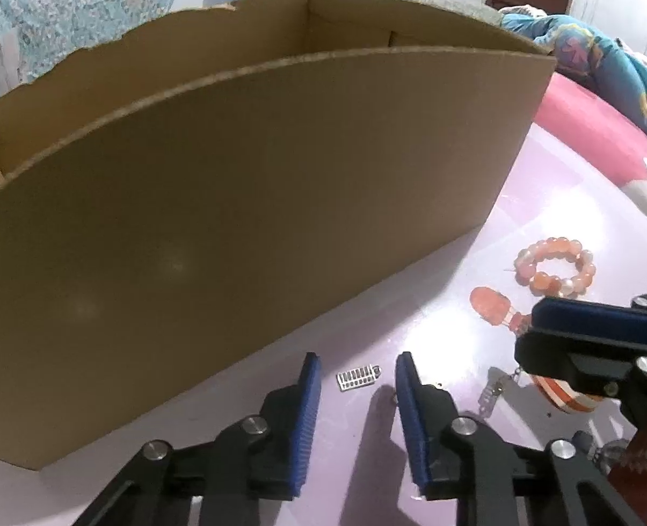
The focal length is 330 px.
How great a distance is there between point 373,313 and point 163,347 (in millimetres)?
92

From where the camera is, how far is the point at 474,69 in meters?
0.08

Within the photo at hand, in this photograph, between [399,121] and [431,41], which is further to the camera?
[431,41]

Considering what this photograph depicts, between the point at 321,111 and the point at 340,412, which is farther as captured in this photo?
the point at 340,412

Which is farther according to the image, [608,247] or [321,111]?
[608,247]

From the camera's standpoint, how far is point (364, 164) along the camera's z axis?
0.09m

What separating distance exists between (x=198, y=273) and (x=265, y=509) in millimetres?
89

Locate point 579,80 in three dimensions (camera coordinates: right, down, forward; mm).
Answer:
(454, -351, 400)

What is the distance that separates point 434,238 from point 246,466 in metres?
0.13

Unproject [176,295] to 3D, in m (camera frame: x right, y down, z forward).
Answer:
(-0.040, 0.008, 0.082)

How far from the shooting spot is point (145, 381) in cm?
10.0

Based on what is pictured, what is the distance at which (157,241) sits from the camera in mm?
66

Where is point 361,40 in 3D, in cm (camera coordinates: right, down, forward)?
(2.3, -16.3, 20.0)

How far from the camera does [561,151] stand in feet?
0.76

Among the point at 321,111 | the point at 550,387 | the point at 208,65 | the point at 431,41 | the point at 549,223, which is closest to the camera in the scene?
the point at 321,111

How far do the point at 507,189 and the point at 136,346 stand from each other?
0.780 feet

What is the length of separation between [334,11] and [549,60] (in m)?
0.18

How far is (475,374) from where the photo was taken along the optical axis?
0.13 m

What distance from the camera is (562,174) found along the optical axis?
0.694 ft

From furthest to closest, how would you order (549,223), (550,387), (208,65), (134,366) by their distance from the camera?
(208,65) → (549,223) → (550,387) → (134,366)

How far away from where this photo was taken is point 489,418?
0.12m

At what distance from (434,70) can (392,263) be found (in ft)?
0.30

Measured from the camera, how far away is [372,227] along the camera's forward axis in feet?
0.38
